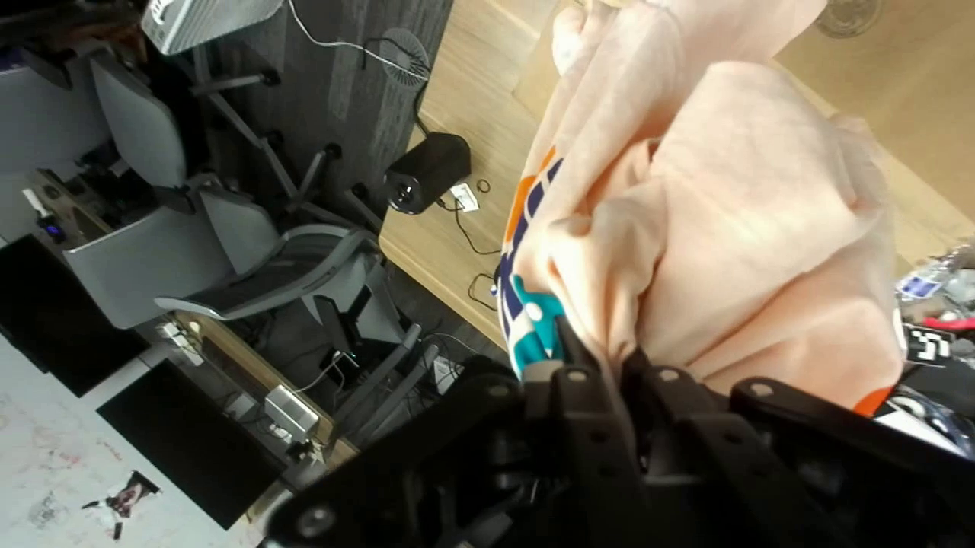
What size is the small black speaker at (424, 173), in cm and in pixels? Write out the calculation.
Physical span ≈ 19.9 cm
Edges: (388, 202), (466, 141)
Span in pixels = √((466 - 388)² + (202 - 141)²) = 99 px
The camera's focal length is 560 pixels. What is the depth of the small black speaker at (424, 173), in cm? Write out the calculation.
Depth = focal length × physical span / span in pixels = 560 × 19.9 / 99 = 112.6 cm
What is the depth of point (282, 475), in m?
2.842
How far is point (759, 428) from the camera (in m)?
0.115
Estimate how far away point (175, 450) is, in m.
2.687
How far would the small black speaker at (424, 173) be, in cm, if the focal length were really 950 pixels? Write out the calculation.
Depth = focal length × physical span / span in pixels = 950 × 19.9 / 99 = 191.0 cm
